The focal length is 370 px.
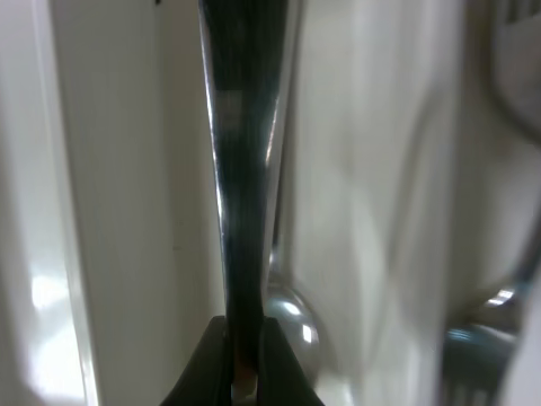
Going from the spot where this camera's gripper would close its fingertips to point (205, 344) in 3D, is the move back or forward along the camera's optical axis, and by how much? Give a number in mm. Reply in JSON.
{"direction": "back", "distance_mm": 20}

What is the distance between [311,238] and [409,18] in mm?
85

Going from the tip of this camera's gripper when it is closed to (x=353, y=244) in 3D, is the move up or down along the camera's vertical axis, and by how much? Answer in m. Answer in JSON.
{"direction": "up", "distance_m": 0.019}

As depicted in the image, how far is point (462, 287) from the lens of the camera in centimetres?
14.5

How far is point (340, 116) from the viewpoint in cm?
13.8

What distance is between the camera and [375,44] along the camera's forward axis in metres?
0.132

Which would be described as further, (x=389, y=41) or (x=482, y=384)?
(x=482, y=384)

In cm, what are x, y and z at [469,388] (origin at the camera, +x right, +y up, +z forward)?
(7.9, -7.4, 15.2)

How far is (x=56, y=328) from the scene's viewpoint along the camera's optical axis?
0.166 meters

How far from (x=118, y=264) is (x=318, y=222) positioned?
88 mm

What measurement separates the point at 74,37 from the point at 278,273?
0.414ft

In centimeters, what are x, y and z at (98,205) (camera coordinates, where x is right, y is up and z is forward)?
(-7.4, -0.1, 15.3)

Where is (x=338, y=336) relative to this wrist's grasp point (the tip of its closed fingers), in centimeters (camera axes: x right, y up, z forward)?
(3.6, -2.0, 5.8)

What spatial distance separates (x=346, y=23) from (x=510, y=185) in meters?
0.082

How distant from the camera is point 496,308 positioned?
14.5 centimetres

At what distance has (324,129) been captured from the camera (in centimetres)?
13.9

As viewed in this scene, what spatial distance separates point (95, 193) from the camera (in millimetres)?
151

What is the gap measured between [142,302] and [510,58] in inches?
6.66

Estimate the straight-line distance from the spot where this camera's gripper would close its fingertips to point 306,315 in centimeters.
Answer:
6.3

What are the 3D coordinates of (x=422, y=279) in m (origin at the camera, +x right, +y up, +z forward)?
(0.058, -0.029, 0.145)

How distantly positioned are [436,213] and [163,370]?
0.440 ft

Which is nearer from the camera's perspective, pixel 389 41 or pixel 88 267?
pixel 389 41

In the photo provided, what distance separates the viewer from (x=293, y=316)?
15.3 centimetres

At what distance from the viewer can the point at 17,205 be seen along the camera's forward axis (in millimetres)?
156
